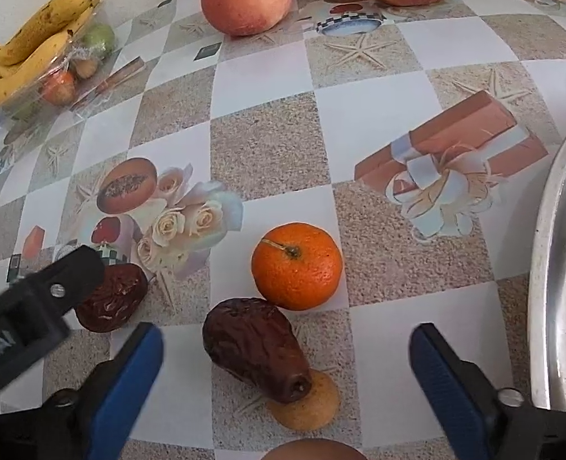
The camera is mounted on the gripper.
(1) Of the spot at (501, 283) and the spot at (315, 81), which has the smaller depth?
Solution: the spot at (501, 283)
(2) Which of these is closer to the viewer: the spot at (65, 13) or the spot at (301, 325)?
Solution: the spot at (301, 325)
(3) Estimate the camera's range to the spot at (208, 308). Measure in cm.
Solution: 16 cm
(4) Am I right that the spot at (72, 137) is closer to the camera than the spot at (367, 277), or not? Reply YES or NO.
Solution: NO
